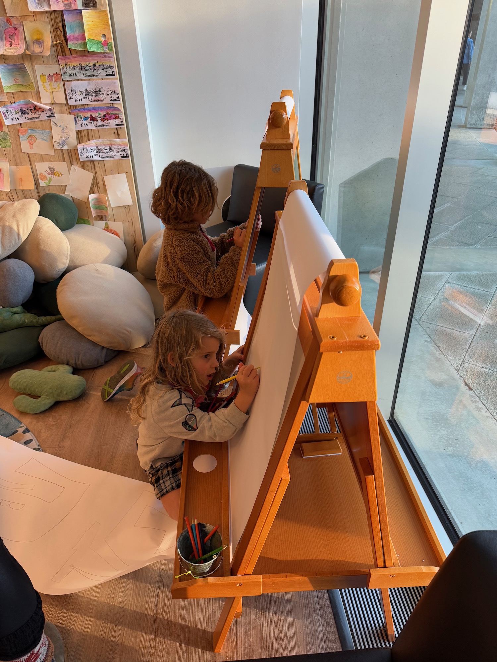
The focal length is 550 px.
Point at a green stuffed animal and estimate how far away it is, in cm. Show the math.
Location: (45, 387)
Opposite edges: (14, 390), (84, 380)
Apparent span = sqrt((84 - 14)**2 + (390 - 380)**2) = 71 px
Physical span ~ 35.4 cm
Depth = focal length * physical span / apparent span = 550 * 35.4 / 71 = 274.2 cm
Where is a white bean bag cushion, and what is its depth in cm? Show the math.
Location: (107, 306)
Opposite edges: (62, 279), (151, 333)
Apparent span = sqrt((151 - 62)**2 + (333 - 279)**2) = 104 px
Physical span ~ 57.8 cm
Depth = focal length * physical span / apparent span = 550 * 57.8 / 104 = 305.7 cm
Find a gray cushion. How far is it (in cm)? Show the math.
Location: (73, 347)
Opposite edges: (40, 335), (109, 360)
Apparent span = sqrt((109 - 40)**2 + (360 - 335)**2) = 73 px
Physical span ~ 39.4 cm
Depth = focal length * physical span / apparent span = 550 * 39.4 / 73 = 296.8 cm
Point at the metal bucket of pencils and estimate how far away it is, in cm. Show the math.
Location: (205, 548)
Opposite edges: (199, 576), (200, 522)
Apparent span = sqrt((200 - 199)**2 + (576 - 522)**2) = 54 px
Physical span ~ 13.4 cm
Depth = focal length * physical span / apparent span = 550 * 13.4 / 54 = 136.5 cm
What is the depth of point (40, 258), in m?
3.103
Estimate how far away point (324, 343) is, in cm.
102.6
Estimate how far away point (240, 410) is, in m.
1.519
